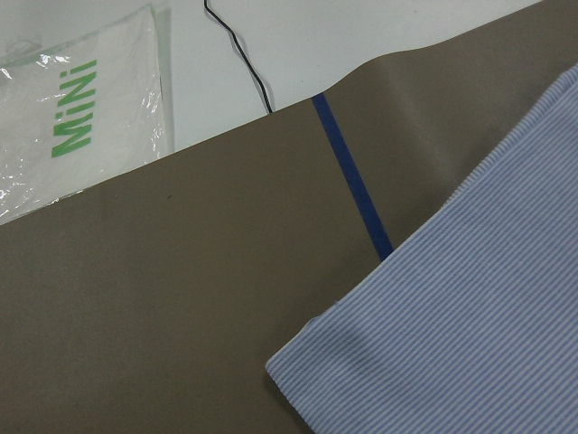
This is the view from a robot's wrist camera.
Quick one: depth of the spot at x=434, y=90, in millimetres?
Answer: 298 mm
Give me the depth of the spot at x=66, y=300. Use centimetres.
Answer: 30.9 cm
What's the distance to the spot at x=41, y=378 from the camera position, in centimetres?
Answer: 28.8 cm
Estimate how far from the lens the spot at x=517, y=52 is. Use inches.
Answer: 11.6 in
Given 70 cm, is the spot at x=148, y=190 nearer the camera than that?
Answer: Yes
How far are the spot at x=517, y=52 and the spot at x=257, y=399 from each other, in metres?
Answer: 0.289 m
